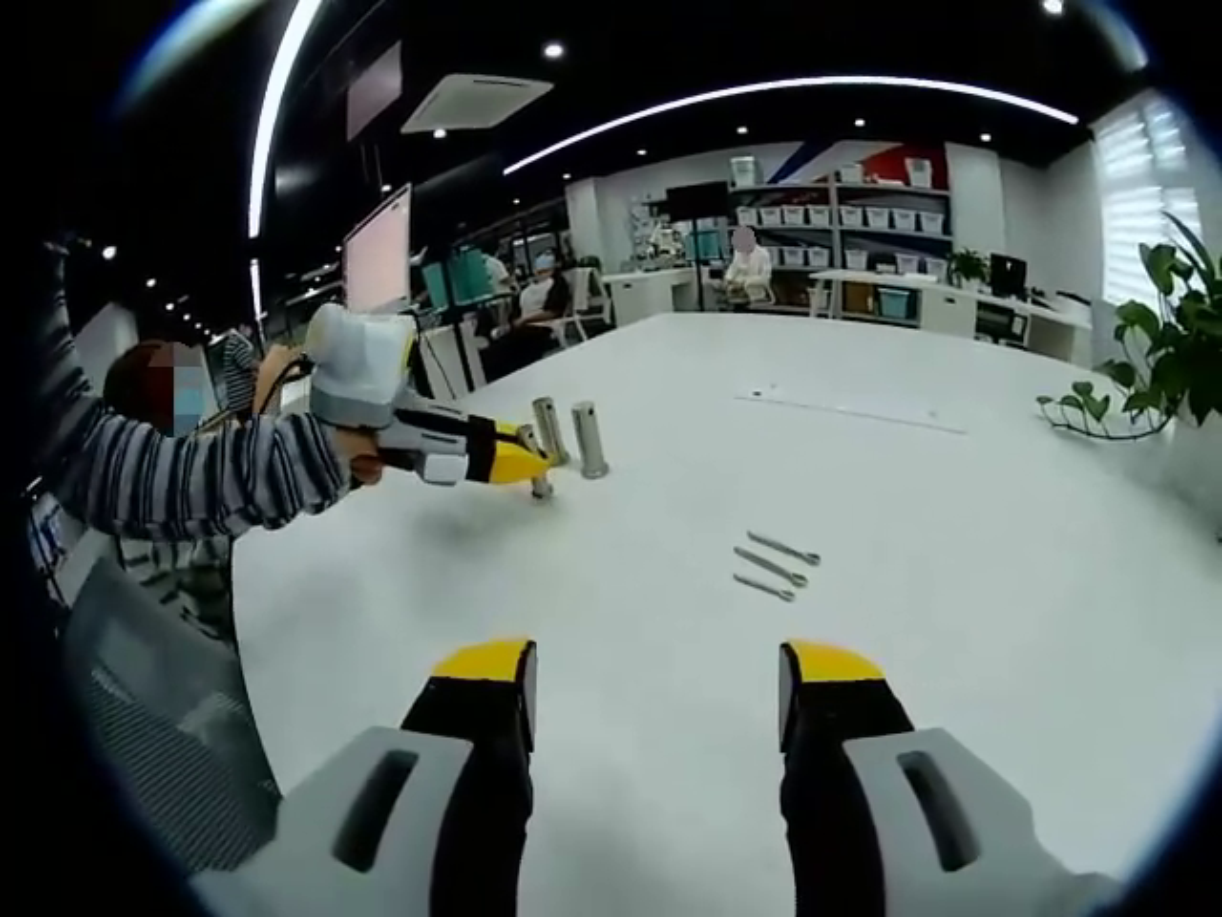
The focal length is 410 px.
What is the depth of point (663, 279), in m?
3.42
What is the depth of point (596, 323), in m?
3.55
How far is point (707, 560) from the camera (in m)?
0.24
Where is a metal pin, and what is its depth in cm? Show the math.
Location: (596, 467)
Endpoints: (583, 402), (597, 477)
Size in pixels = √((597 − 583)² + (477 − 402)²) = 76 px
Physical size ≈ 6.7 cm
Depth = focal length × physical size / size in pixels = 410 × 6.7 / 76 = 36.1 cm
